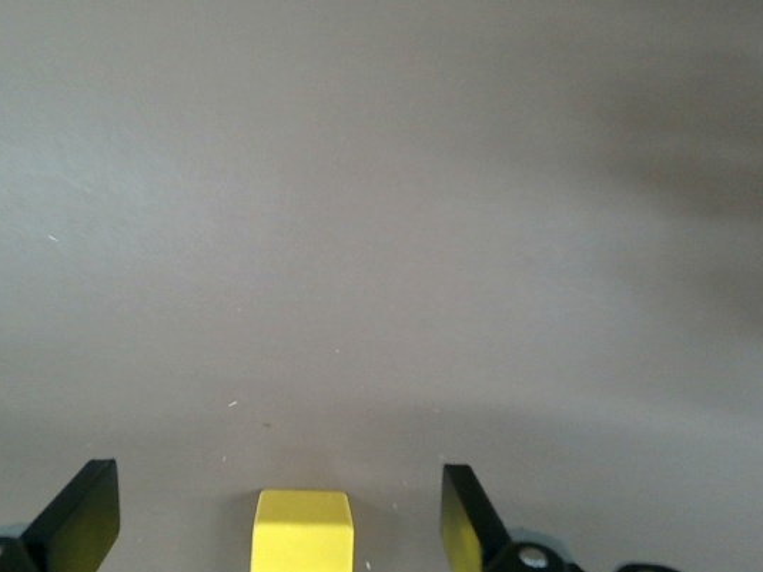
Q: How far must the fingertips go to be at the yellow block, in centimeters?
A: 12.3
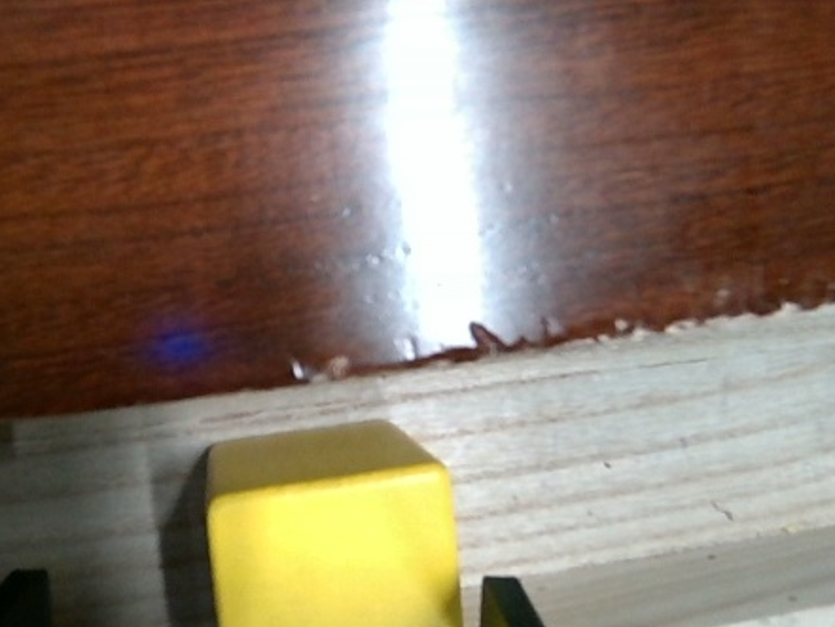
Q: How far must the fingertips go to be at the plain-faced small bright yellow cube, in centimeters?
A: 3.0
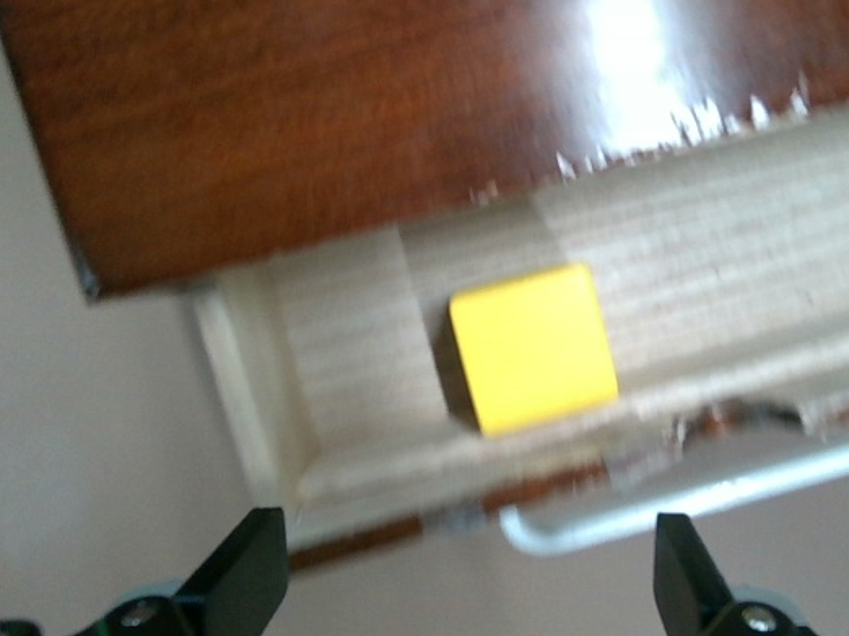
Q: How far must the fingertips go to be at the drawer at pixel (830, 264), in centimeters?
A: 19.2
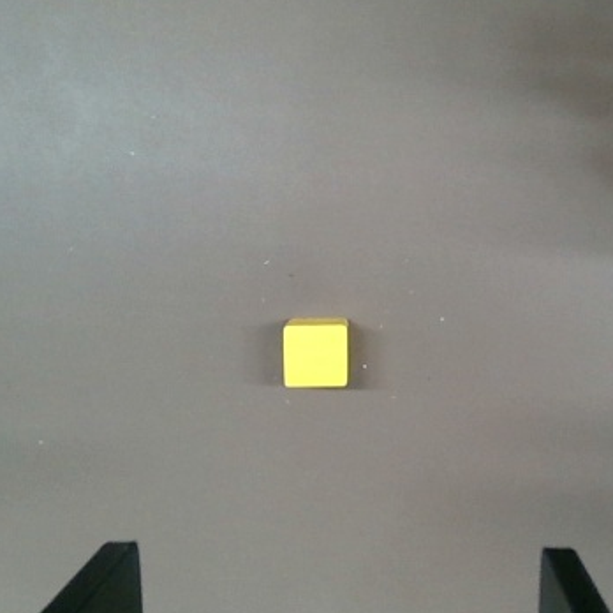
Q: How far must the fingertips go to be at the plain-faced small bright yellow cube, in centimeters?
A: 38.1
